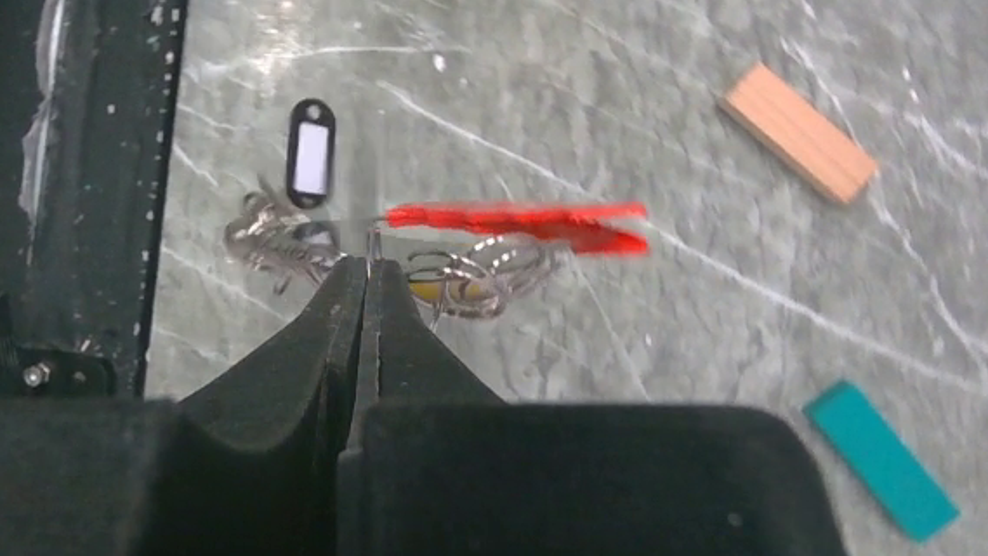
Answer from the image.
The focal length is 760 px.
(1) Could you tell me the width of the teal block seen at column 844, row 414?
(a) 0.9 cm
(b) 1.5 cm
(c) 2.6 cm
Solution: (c)
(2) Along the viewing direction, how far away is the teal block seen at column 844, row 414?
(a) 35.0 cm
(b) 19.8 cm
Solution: (a)
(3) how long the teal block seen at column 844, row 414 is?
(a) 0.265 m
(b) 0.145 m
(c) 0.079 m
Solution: (c)
